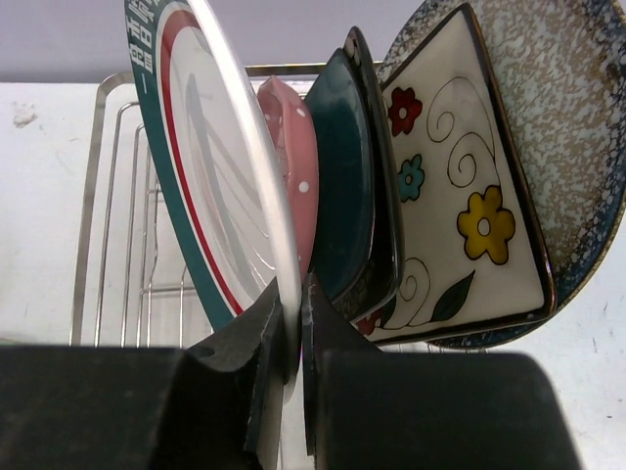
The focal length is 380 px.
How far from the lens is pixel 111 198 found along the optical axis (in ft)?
1.408

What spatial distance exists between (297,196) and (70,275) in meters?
0.304

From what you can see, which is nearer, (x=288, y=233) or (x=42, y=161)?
(x=288, y=233)

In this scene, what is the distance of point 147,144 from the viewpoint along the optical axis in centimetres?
45.2

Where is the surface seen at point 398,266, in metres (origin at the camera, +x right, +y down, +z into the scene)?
(0.044, 0.013, 0.198)

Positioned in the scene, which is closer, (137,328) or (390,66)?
(390,66)

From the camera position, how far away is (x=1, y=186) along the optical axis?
0.431 meters

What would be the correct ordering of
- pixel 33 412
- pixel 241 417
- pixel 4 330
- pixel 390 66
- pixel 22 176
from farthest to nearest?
1. pixel 22 176
2. pixel 4 330
3. pixel 390 66
4. pixel 241 417
5. pixel 33 412

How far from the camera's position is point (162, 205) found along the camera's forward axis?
43.0 centimetres

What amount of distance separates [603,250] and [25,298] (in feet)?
1.605

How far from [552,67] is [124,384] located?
26.7 centimetres

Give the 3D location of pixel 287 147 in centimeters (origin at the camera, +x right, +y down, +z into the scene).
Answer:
(-1.6, -5.8, 23.9)

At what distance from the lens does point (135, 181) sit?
438 millimetres

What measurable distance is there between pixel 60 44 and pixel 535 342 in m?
0.623

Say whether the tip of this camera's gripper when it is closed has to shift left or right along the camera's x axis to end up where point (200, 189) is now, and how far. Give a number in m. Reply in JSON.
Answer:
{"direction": "left", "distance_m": 0.065}

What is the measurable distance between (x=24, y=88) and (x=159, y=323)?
351 millimetres

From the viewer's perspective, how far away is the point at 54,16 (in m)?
0.400

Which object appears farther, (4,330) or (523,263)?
(4,330)

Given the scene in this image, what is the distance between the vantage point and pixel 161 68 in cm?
20.2

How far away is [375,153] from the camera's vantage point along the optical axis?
23.7cm

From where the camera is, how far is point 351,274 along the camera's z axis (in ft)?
0.798

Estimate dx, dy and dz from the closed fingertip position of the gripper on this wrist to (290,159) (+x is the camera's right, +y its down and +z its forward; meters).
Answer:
(-0.007, -0.067, 0.088)

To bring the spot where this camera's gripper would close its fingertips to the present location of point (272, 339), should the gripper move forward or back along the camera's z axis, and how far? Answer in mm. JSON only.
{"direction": "back", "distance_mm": 60}

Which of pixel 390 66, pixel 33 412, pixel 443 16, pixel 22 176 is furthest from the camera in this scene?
pixel 22 176

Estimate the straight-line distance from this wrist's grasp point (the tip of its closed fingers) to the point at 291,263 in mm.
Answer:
36

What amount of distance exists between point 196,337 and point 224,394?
35.9 centimetres

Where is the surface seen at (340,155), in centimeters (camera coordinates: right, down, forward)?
(1.9, -5.8, 26.1)
